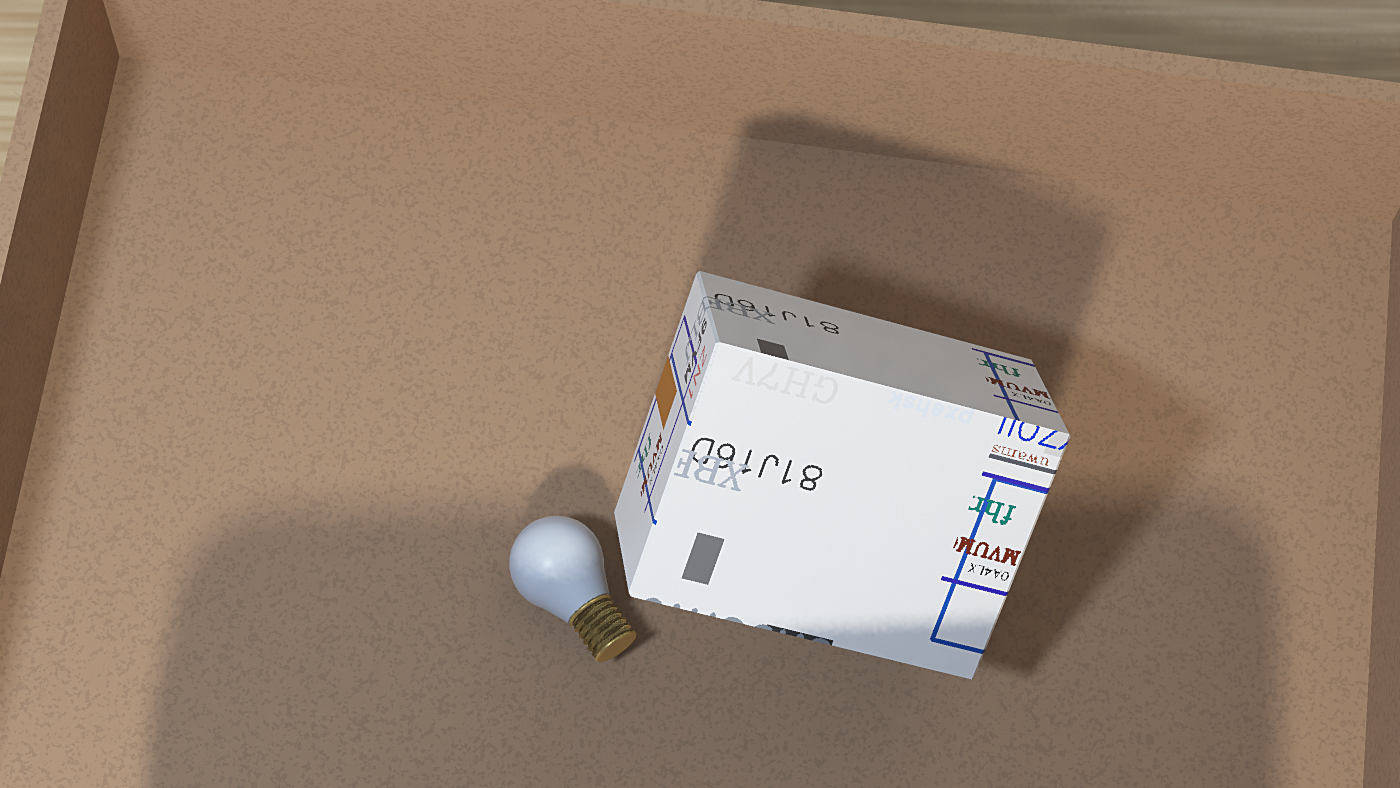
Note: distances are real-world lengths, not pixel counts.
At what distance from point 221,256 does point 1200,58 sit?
0.291 metres

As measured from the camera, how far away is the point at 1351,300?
941mm

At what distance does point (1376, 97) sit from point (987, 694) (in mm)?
199

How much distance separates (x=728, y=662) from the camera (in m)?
0.893

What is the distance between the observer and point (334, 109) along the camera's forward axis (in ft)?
3.136

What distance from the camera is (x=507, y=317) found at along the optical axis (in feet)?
3.055

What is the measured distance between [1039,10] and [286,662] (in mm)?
307

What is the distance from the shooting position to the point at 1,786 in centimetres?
87.3

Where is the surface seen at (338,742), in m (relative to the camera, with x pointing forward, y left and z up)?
(0.881, 0.100, -0.097)

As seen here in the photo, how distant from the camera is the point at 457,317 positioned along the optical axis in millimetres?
931

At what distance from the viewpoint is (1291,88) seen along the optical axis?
886 millimetres

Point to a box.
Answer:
(837, 477)

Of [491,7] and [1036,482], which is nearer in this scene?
[1036,482]

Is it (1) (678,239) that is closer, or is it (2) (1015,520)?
(2) (1015,520)

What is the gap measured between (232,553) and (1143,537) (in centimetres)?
26.0

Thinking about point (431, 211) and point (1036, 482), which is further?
point (431, 211)

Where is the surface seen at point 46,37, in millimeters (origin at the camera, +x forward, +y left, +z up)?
(881, 182, 99)

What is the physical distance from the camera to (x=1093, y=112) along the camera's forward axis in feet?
2.995
